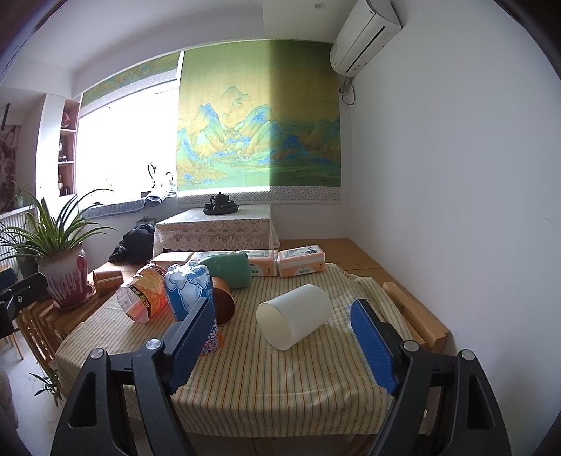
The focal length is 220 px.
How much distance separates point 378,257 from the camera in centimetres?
137.2

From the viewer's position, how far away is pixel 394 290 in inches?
18.59

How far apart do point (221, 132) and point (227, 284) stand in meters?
1.64

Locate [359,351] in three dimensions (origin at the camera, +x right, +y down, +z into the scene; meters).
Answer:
(0.109, 0.153, 0.263)

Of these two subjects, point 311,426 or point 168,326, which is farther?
point 168,326

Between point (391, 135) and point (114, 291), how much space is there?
4.815 feet

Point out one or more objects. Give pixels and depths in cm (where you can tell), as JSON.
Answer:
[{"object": "white cup", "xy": [293, 315], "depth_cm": 27.0}, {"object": "blue bottle", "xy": [191, 298]}, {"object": "orange cup", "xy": [223, 303], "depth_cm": 34.5}]

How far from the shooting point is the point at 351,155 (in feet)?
5.63

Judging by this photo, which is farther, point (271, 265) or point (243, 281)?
point (271, 265)

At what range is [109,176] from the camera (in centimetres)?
224.8

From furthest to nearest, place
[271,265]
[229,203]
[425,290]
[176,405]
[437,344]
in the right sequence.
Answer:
[229,203] → [425,290] → [271,265] → [437,344] → [176,405]

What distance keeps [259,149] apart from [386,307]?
5.402 ft

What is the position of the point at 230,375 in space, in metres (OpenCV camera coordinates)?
(-0.067, 0.170, 0.236)

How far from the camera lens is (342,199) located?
1.85m

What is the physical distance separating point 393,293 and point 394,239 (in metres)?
0.80

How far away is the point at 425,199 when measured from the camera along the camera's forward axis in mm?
841

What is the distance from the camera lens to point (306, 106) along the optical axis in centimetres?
158.5

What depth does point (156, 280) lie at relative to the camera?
0.34 m
